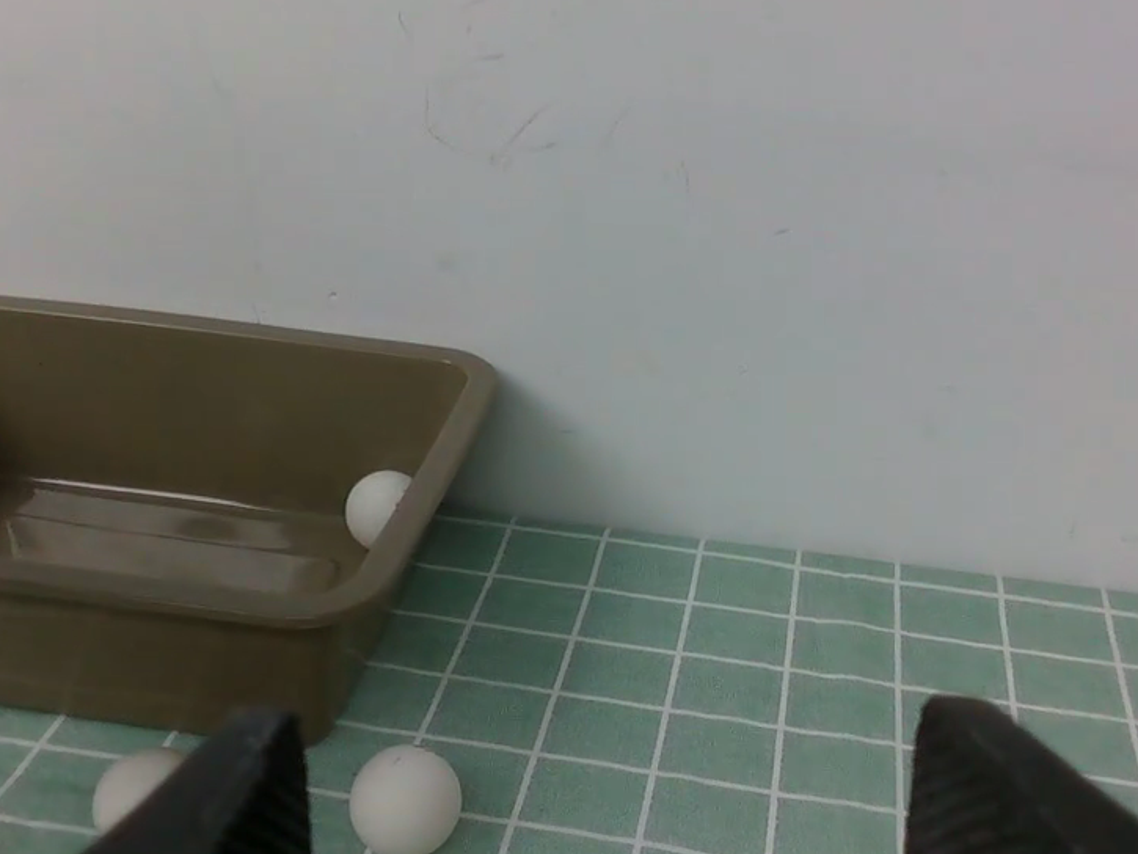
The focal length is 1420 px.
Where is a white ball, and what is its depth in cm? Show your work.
Location: (405, 802)
Edge pixels: (350, 802), (460, 802)
Apparent span = 460 − 350 = 110 px
Actual span ≈ 3.9 cm
Distance from the camera = focal length × actual span / apparent span = 1420 × 3.9 / 110 = 50.3 cm
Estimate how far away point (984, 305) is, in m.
0.63
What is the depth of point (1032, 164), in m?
0.59
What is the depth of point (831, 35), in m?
0.58
